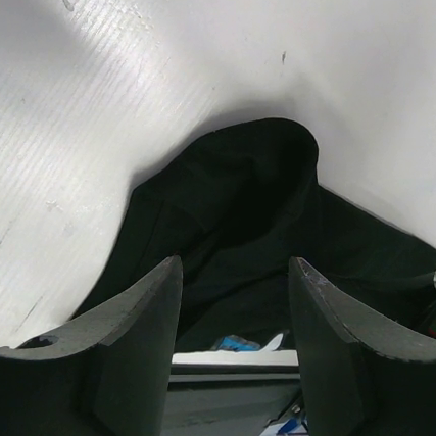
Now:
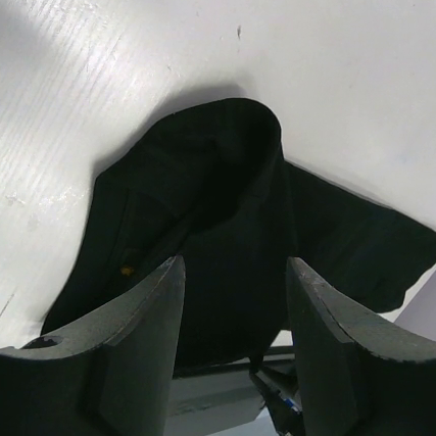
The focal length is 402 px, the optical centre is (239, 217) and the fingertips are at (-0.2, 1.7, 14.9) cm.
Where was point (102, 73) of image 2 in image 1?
[150, 89]
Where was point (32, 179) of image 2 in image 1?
[72, 187]
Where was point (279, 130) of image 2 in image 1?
[316, 149]
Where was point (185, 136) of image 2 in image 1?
[223, 153]
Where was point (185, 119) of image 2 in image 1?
[223, 136]
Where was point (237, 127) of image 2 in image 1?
[274, 144]
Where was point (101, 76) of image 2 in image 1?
[149, 92]
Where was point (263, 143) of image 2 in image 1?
[300, 161]
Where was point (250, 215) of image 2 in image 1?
[281, 234]
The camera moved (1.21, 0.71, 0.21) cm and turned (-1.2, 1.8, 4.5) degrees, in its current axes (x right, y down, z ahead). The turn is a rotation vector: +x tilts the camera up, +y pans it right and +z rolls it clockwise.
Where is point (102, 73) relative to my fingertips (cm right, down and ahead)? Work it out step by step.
Same point in image 1: (150, 89)
Lens distortion: small
Without the rotation = (150, 89) rotated by (1.2, -1.8, -4.5) degrees = (126, 87)
Parallax in x = 126 − 102 = 24 px
Pixels from centre = 126 − 239 = -113 px
Depth = (focal length × move right − pixels from centre × move ahead) ÷ parallax = (402 × 1.21 − (-113) × 0.21) ÷ 24 = (486.42 − (-23.73)) ÷ 24 = 510.15 ÷ 24 = 21.3 cm
Right of the camera = (x − centre x) × depth ÷ focal length = (102 − 239) × 21.3 ÷ 402 = -7.3 cm
Down from the camera = (y − centre y) × depth ÷ focal length = (73 − 217) × 21.3 ÷ 402 = -7.6 cm
Offset = (right, down, depth) − fingertips = (-7.3, -7.6, 21.3) − (-0.2, 1.7, 14.9) = (-7.1, -9.3, 6.4) cm
Between the fingers? no
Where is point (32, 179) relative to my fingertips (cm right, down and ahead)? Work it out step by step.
Same point in image 1: (72, 187)
Lens distortion: small
Without the rotation = (72, 187) rotated by (1.2, -1.8, -4.5) degrees = (55, 192)
Parallax in x = 55 − 32 = 23 px
Pixels from centre = 55 − 239 = -184 px
Depth = (focal length × move right − pixels from centre × move ahead) ÷ parallax = (402 × 1.21 − (-184) × 0.21) ÷ 23 = (486.42 − (-38.64)) ÷ 23 = 525.06 ÷ 23 = 22.8 cm
Right of the camera ≈ -11.9 cm
Down from the camera ≈ -2.2 cm
Offset = (right, down, depth) − fingertips = (-11.9, -2.2, 22.8) − (-0.2, 1.7, 14.9) = (-11.7, -3.9, 7.9) cm
Between the fingers? no
